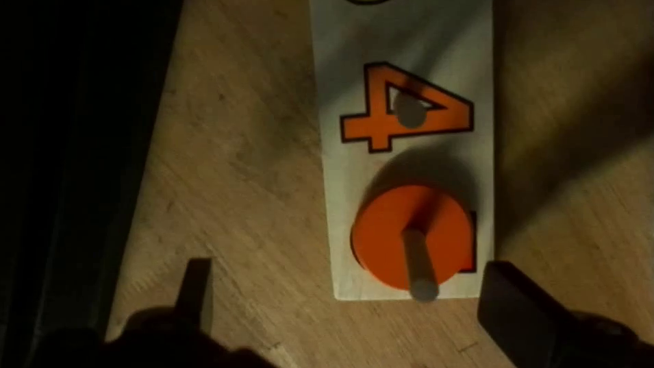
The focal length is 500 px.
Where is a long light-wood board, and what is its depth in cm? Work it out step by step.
Pixel: (355, 44)
Edges: (320, 131), (493, 129)
Apparent size = √((493 - 320)² + (131 - 129)²) = 173 px
Real size ≈ 5.5 cm
Depth = focal length · real size / apparent size = 500 · 5.5 / 173 = 15.9 cm
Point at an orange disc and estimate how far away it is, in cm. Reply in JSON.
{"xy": [389, 236], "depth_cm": 16.3}
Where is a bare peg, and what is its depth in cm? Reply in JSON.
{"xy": [409, 111], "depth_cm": 16.4}
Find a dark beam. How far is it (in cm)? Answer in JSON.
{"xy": [67, 133], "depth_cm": 19.2}
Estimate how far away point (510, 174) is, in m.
0.167
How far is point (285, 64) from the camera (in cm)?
17.5
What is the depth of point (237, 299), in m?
0.203
